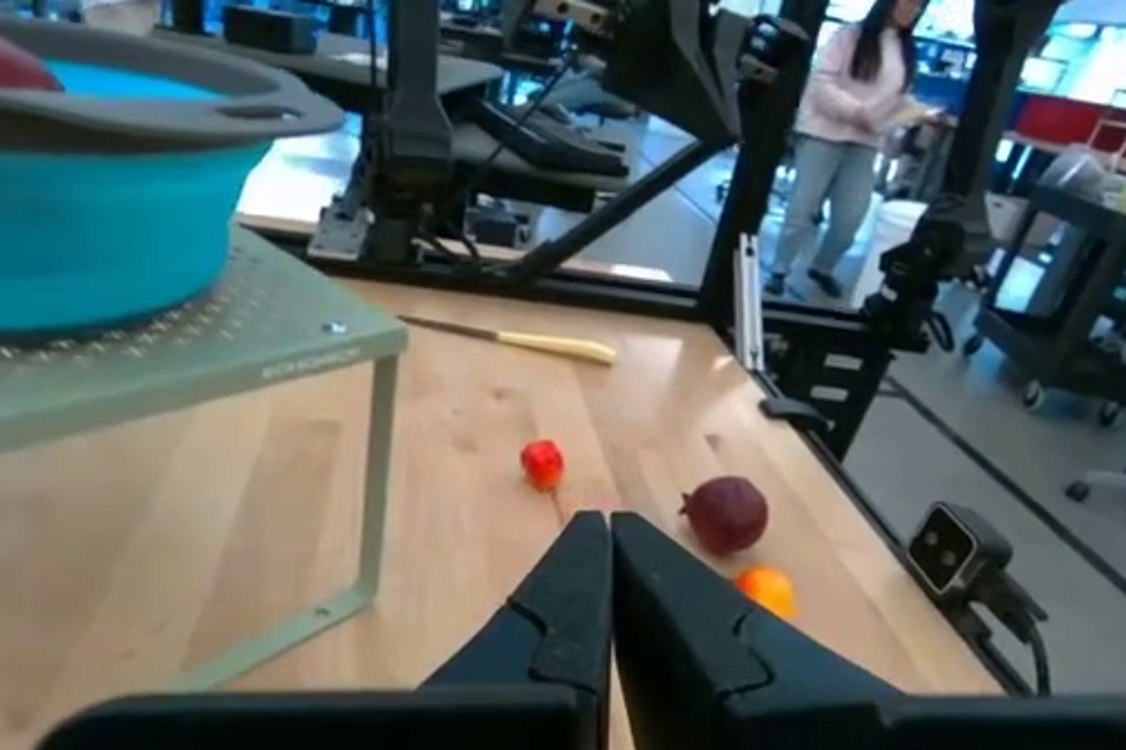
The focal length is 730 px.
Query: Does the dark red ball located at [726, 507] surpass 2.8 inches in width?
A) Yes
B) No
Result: B
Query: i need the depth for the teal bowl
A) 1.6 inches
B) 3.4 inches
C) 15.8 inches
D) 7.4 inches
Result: D
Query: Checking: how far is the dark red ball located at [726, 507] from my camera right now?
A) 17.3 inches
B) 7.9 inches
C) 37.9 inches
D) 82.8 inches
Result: A
